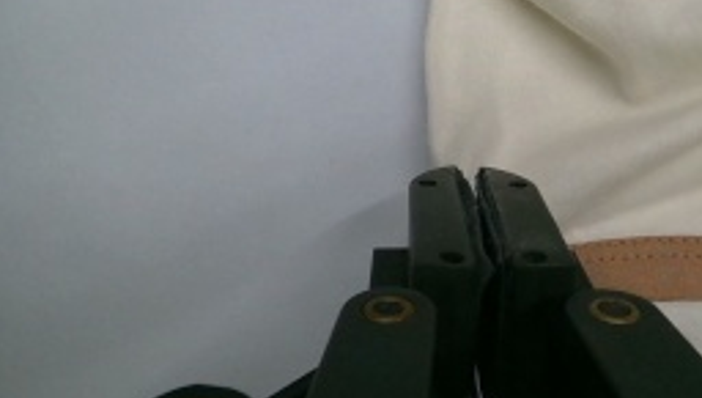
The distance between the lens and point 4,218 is 4.9 inches.
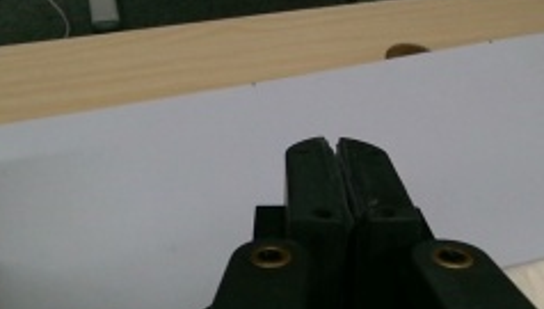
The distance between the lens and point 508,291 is 2.6 inches.
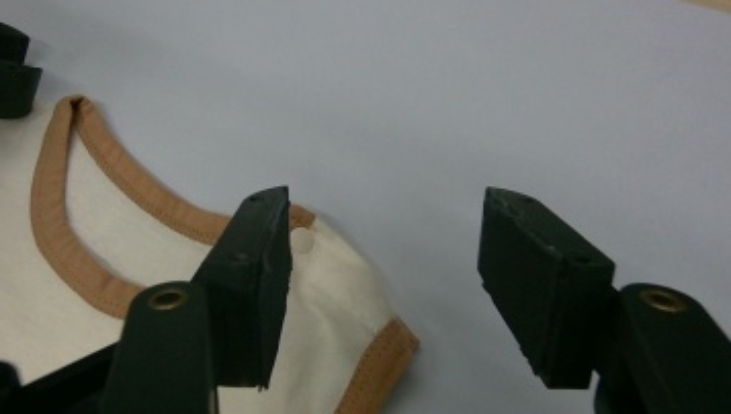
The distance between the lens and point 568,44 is 7.8 inches.
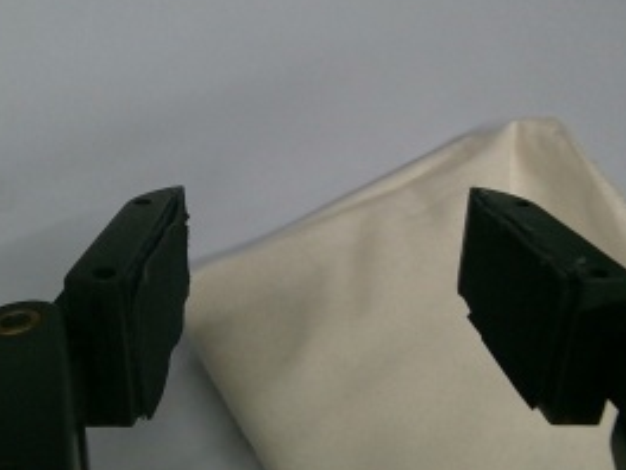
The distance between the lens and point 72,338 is 2.8 inches.
